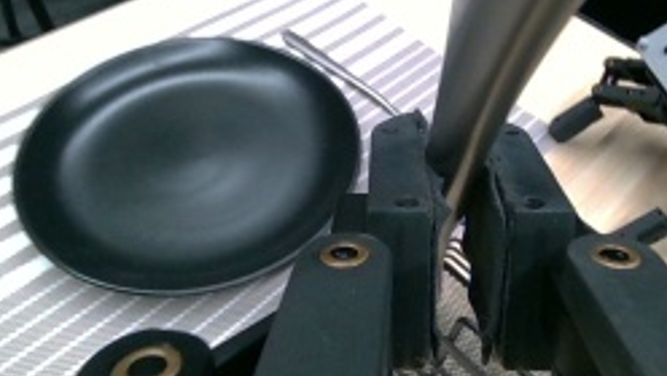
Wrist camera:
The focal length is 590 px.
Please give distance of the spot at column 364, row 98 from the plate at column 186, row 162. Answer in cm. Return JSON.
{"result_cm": 13.9}
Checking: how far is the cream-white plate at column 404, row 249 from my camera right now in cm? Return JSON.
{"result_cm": null}
